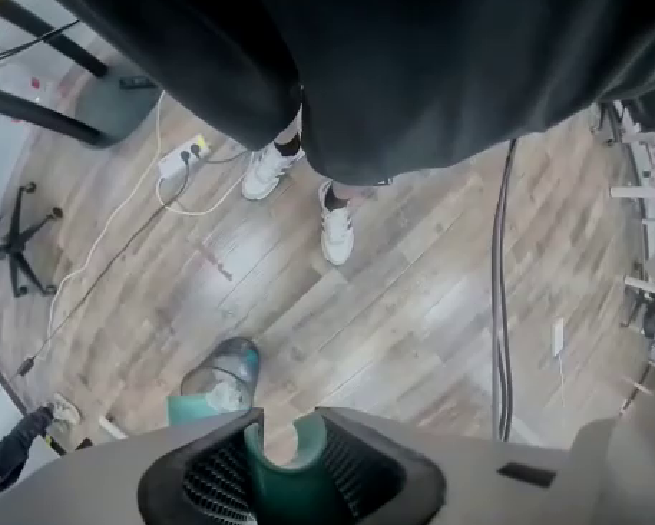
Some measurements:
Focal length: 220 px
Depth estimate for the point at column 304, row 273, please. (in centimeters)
76.6 cm

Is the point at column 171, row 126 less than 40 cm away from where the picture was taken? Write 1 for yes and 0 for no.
0

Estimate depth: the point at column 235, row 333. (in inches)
29.0 in

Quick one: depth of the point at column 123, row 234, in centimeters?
64.6 cm

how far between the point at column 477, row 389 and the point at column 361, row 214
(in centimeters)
107.8 cm

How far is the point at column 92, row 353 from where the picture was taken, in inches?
24.6 in

